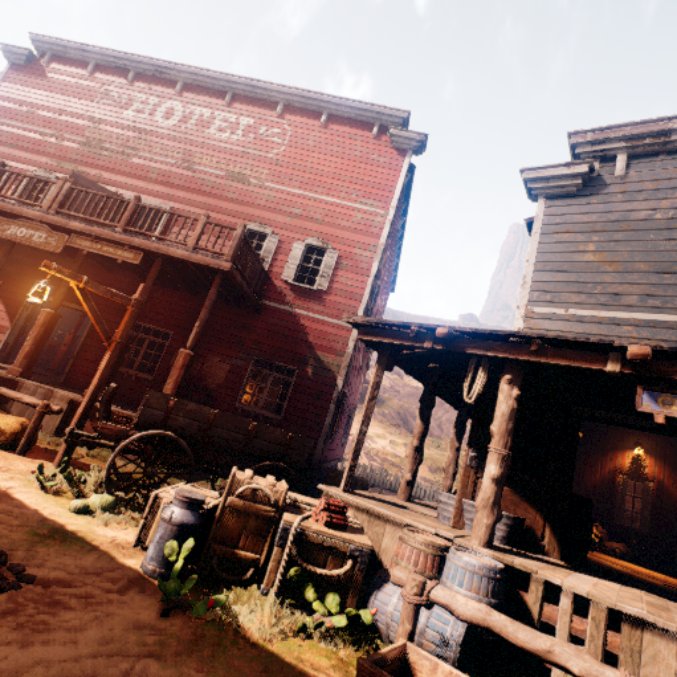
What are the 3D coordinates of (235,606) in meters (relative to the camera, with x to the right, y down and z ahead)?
(-0.94, 2.45, 4.11)

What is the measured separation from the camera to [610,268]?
7.39 m

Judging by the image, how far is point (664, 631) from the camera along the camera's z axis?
4.23m

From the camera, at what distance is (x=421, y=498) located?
25079 millimetres

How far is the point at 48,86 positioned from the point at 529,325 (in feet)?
62.5

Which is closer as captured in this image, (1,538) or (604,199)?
(1,538)

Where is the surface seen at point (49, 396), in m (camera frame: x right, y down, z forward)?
(-6.38, 1.25, 9.72)

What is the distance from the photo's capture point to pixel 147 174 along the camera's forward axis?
47.8 feet

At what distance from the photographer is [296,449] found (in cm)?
723

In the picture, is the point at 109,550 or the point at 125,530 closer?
the point at 109,550

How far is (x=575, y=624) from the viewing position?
4.63 metres

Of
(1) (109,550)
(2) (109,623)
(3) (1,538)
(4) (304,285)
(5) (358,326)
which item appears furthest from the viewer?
(4) (304,285)

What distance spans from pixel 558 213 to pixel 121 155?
1432 centimetres

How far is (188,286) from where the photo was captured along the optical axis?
12.7 m

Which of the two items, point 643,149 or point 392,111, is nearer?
point 643,149

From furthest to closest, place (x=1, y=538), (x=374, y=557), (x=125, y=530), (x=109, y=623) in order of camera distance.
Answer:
(x=374, y=557)
(x=125, y=530)
(x=1, y=538)
(x=109, y=623)

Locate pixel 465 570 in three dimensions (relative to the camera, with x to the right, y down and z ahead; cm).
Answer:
(138, 248, 470)

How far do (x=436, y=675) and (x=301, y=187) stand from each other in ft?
44.0

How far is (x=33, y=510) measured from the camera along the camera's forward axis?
5075mm

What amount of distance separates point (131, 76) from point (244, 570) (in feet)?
58.6

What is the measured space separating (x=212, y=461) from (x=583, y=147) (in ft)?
30.0

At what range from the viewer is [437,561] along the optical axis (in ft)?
16.4

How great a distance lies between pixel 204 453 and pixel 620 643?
5.58m
